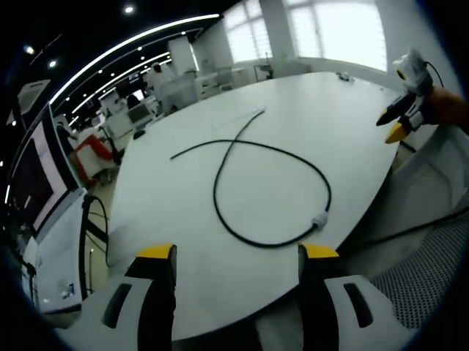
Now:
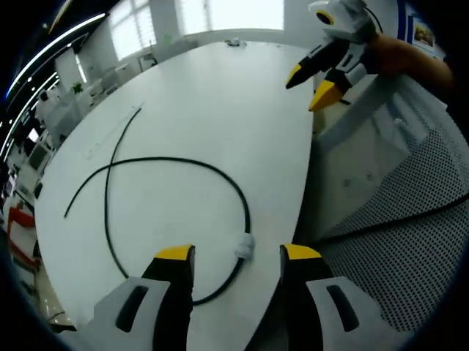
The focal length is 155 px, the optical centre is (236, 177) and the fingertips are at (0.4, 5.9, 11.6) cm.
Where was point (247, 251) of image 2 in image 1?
[322, 221]
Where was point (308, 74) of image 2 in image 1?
[392, 117]
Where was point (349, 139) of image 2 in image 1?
[410, 178]
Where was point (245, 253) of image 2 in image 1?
[320, 222]
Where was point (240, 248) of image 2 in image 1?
[318, 218]
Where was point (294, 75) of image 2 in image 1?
[382, 116]
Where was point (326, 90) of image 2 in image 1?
[396, 128]
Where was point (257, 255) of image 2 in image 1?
[325, 229]
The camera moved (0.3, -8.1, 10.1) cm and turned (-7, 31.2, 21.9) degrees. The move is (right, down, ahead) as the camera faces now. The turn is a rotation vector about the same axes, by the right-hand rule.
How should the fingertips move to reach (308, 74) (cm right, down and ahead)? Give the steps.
Same point in image 1: (392, 117)
Lens distortion: too large to triangulate
Depth by eye ≈ 17.8 cm
Right of the camera ≈ 10.9 cm
Down from the camera ≈ -15.7 cm
From the fingertips = (right, down, depth) - fingertips = (10.9, -15.7, 17.8) - (0.4, 5.9, 11.6) = (10.5, -21.6, 6.2) cm
Is that point where the fingertips would close? no
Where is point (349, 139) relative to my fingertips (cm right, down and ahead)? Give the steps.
Same point in image 1: (410, 178)
Lens distortion: too large to triangulate
Depth by eye ≈ 21.1 cm
Right of the camera ≈ 19.4 cm
Down from the camera ≈ -6.6 cm
From the fingertips = (right, down, depth) - fingertips = (19.4, -6.6, 21.1) - (0.4, 5.9, 11.6) = (19.0, -12.5, 9.5) cm
Is that point where the fingertips would close? no
